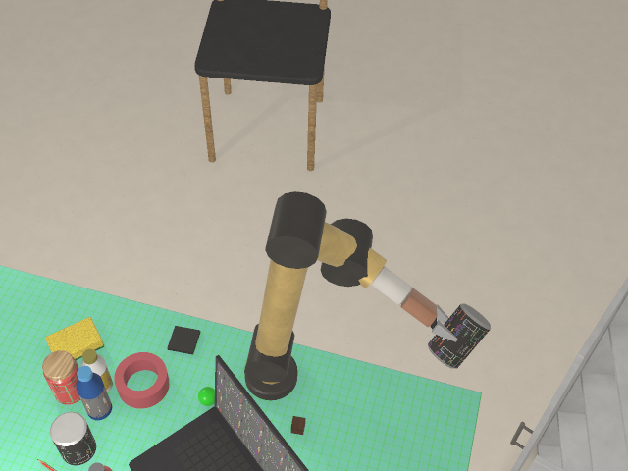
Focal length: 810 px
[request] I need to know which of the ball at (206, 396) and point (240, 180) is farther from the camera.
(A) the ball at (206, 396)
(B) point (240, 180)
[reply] B
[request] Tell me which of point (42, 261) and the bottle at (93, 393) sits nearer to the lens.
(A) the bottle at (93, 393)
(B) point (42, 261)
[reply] A
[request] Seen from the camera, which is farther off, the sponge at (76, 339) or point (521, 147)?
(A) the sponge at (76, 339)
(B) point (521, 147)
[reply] B
